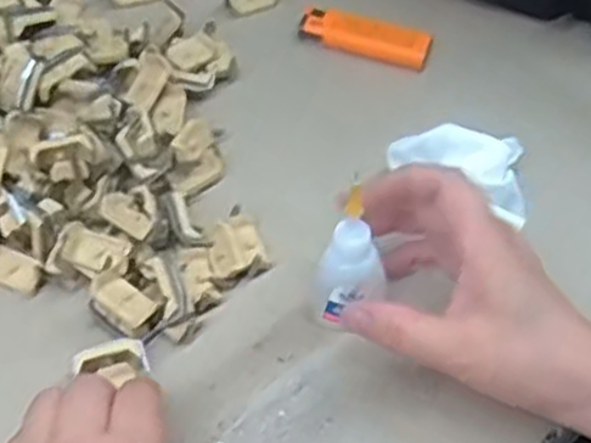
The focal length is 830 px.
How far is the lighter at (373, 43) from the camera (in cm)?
51.4
